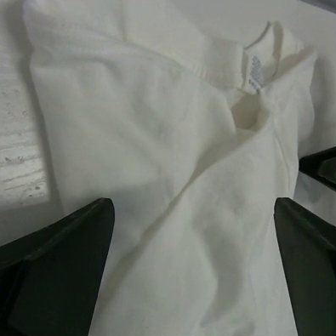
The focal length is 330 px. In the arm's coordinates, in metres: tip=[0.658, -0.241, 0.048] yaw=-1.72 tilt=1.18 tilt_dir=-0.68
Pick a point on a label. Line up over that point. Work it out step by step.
Label: at (254, 66)
Going straight down, the gripper lands at: (146, 202)
Error right in the image ≈ 0.094 m
Error up in the image ≈ 0.093 m
Image right, in the arm's axes = (cos(yaw), sin(yaw)) = (cos(-1.72), sin(-1.72)) = (-0.149, -0.989)
Image up, in the arm's axes = (-sin(yaw), cos(yaw)) = (0.989, -0.149)
Move = error right × image right + error up × image up = 0.094 × (-0.149, -0.989) + 0.093 × (0.989, -0.149) = (0.078, -0.107) m
New position = tip + move = (0.658, -0.241) + (0.078, -0.107) = (0.736, -0.348) m
Length of the move = √(0.078² + (-0.107)²) = 0.132 m
Lined up to begin with (within 0.02 m)? 0.132 ≥ 0.02, so no
